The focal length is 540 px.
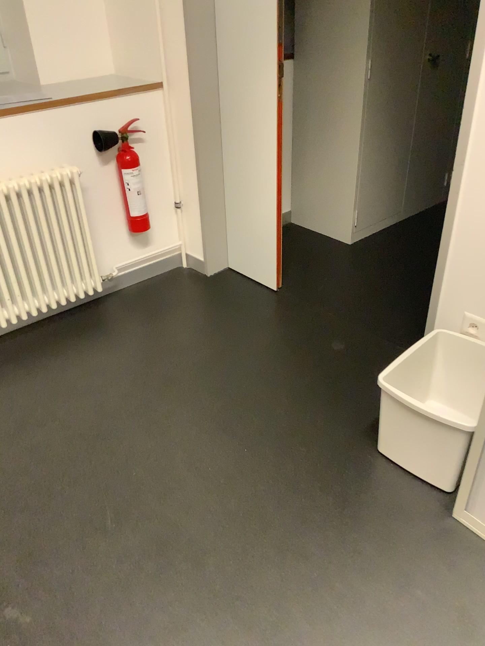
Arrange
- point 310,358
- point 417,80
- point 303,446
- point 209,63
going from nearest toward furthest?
point 303,446 < point 310,358 < point 209,63 < point 417,80

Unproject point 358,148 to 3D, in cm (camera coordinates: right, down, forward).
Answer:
(64, -91, 294)

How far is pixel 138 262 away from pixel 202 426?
1.24m

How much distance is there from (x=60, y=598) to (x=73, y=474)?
432 mm

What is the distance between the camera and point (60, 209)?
231 centimetres

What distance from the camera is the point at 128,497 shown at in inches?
67.2

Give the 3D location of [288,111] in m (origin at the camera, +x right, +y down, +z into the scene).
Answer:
(0.28, -1.22, 3.20)

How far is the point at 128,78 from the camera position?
9.11ft

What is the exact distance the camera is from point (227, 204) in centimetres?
277

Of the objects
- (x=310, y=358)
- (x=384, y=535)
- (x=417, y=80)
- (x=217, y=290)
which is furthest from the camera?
(x=417, y=80)

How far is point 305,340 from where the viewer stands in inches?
94.3

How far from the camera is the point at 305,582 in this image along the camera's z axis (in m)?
1.44

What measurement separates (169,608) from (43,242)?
156 cm

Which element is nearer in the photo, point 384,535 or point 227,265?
point 384,535

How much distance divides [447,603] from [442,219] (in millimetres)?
1118

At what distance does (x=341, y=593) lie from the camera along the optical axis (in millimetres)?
1415

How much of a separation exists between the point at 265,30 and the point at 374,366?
1.45 m

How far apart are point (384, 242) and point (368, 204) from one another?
247mm

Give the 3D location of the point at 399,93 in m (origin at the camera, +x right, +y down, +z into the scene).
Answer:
(0.89, -1.25, 3.02)

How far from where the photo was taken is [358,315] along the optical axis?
2551mm

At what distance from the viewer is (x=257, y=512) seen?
1.64 m

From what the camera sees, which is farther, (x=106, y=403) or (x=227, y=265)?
(x=227, y=265)

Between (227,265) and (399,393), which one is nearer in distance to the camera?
(399,393)
